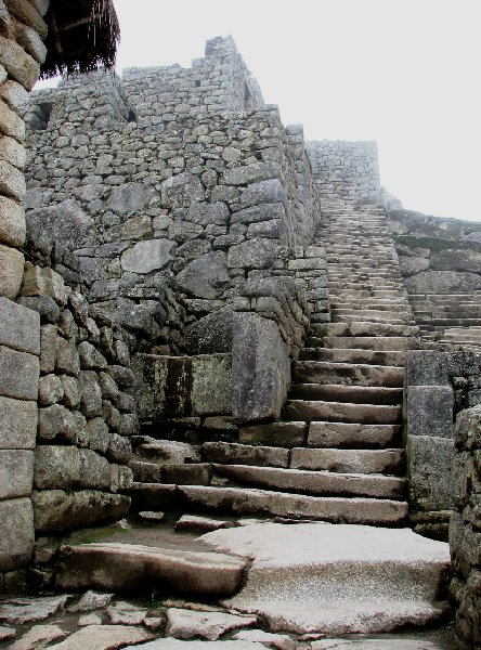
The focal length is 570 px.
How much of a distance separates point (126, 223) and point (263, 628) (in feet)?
23.8

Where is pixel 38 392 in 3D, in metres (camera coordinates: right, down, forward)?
(-1.15, 0.38, 3.25)

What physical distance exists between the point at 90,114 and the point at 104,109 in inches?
10.5

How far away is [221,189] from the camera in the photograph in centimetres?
869

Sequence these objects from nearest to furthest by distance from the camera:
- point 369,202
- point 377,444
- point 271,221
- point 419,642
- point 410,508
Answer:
point 419,642, point 410,508, point 377,444, point 271,221, point 369,202

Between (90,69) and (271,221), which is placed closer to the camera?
(90,69)

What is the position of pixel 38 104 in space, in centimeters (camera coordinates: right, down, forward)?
(-390, -425, 1105)

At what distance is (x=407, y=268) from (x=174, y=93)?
25.1 ft

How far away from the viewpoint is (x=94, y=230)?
9047 mm

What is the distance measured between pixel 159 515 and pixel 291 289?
317cm

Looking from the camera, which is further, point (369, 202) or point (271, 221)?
point (369, 202)

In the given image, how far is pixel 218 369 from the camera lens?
5.91 metres

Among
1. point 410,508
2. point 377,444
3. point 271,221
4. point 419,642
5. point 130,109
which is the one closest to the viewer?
point 419,642

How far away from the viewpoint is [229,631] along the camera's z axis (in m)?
2.54

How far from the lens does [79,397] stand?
364 centimetres

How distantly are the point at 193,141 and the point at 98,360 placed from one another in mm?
6031

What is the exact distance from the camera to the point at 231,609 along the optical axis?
2785 mm

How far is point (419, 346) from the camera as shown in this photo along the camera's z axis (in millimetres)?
7070

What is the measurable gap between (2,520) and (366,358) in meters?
4.76

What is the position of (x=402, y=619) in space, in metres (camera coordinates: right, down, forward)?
(0.74, 1.34, 2.61)

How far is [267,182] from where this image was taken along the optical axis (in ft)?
28.0

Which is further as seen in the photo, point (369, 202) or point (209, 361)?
point (369, 202)

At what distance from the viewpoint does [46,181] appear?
9.65 meters
